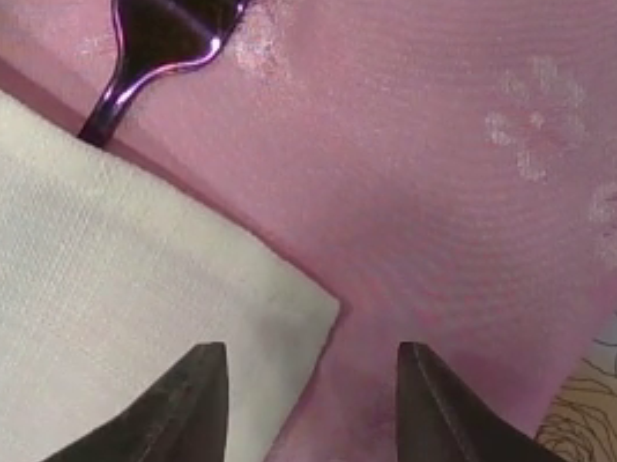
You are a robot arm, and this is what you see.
(1) i need the depth for the point at x=486, y=114
(a) 32.1 centimetres (b) 14.7 centimetres
Solution: (b) 14.7 centimetres
(2) The point at x=465, y=273 or the point at x=119, y=368, which one's closer?
(a) the point at x=465, y=273 (b) the point at x=119, y=368
Solution: (a) the point at x=465, y=273
(3) Is the point at x=220, y=70 more than 40 centimetres from where the picture was taken?
(a) No (b) Yes
Solution: (a) No
(4) Let me know the depth of the point at x=24, y=343.
(a) 18.3 centimetres (b) 8.4 centimetres (c) 3.9 centimetres
Solution: (a) 18.3 centimetres
